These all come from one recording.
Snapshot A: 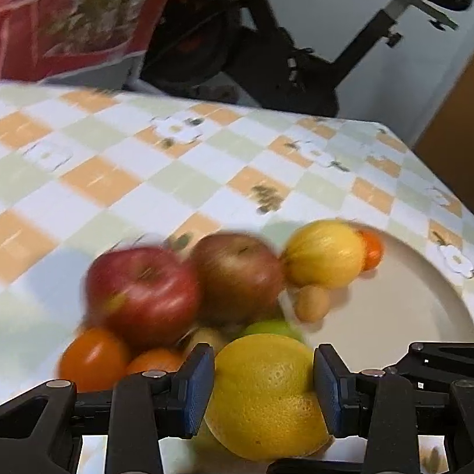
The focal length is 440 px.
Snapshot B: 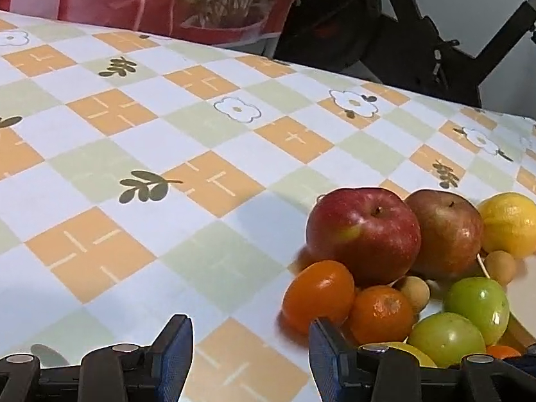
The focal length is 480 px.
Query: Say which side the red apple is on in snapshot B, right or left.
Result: Right
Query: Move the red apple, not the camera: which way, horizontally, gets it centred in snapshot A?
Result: Right
